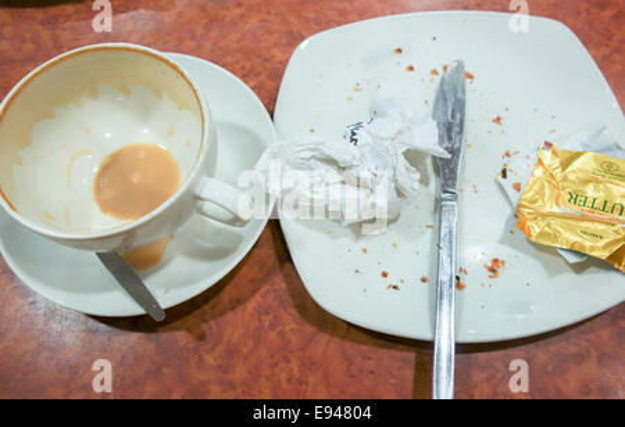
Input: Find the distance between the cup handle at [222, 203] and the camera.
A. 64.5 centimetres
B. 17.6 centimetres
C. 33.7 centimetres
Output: C. 33.7 centimetres
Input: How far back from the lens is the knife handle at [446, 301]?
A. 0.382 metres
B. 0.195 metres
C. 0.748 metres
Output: A. 0.382 metres
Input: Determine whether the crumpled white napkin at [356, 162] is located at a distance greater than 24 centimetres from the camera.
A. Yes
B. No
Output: A. Yes
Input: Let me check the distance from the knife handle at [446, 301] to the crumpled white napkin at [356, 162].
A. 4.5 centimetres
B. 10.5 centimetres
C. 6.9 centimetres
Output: B. 10.5 centimetres
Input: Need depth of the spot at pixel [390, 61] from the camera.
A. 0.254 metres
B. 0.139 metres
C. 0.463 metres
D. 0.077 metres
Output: C. 0.463 metres
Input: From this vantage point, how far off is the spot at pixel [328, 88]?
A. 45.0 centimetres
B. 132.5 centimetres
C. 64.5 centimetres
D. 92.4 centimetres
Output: A. 45.0 centimetres
